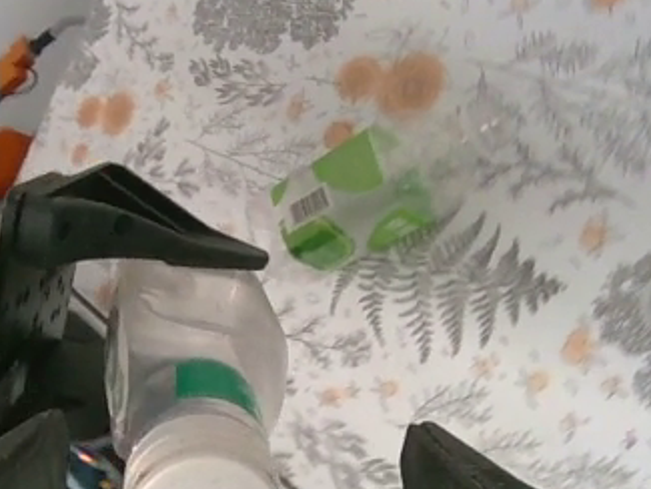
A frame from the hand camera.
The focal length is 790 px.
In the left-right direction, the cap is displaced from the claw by 0.3 in to the left.
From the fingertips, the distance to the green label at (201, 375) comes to 3.2 in.
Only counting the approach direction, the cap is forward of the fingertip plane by 0.5 in.
